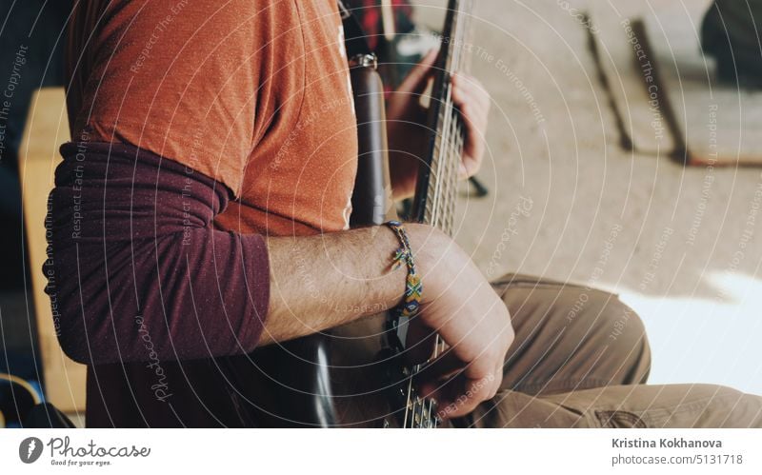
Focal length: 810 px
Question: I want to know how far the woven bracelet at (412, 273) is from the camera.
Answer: 58.9 cm

